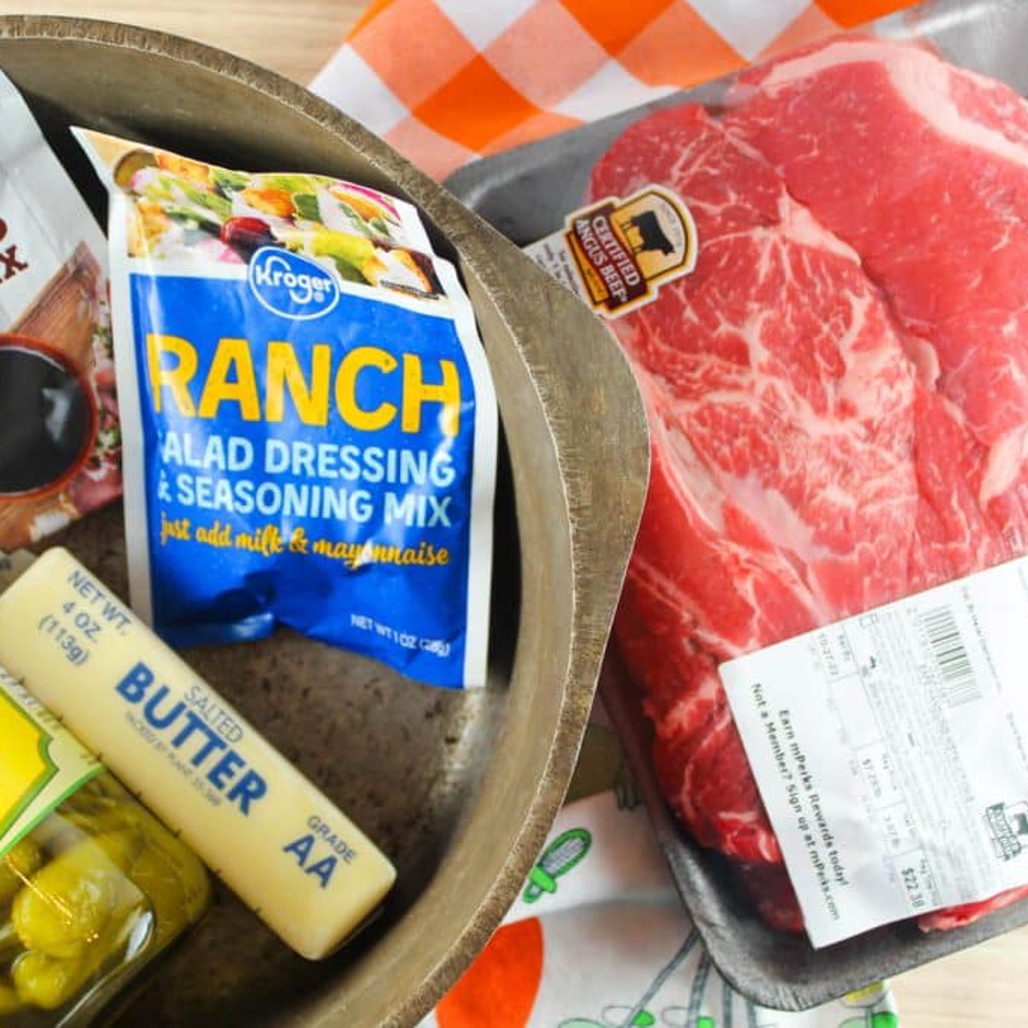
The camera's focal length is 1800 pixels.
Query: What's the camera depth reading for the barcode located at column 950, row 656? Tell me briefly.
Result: Somewhere near 18.4 inches.
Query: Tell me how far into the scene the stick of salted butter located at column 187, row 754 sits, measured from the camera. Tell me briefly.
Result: That's 17.6 inches.
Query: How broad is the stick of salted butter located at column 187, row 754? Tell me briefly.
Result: Roughly 1.3 inches.
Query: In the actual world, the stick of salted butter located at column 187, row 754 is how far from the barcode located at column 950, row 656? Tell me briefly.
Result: It comes to 7.8 inches.
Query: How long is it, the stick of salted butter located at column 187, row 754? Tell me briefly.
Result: I'd guess 4.8 inches.
